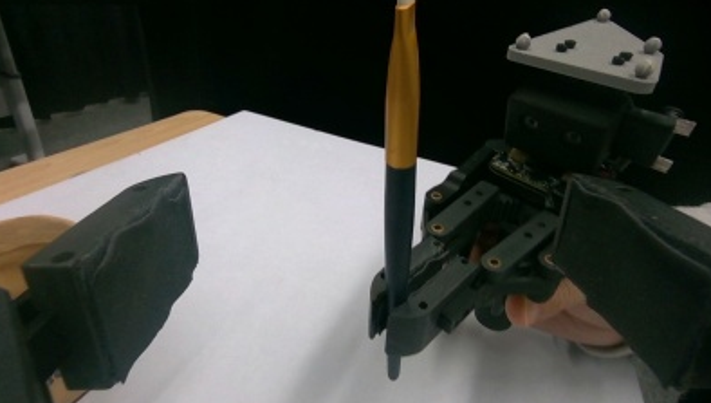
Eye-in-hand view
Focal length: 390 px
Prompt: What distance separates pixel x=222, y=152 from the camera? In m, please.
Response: 0.477

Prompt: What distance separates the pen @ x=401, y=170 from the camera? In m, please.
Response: 0.110

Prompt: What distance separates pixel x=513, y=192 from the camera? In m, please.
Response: 0.190

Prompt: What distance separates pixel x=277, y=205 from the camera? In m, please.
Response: 0.388

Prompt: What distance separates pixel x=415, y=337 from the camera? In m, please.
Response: 0.132

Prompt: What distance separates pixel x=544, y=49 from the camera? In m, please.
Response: 0.175

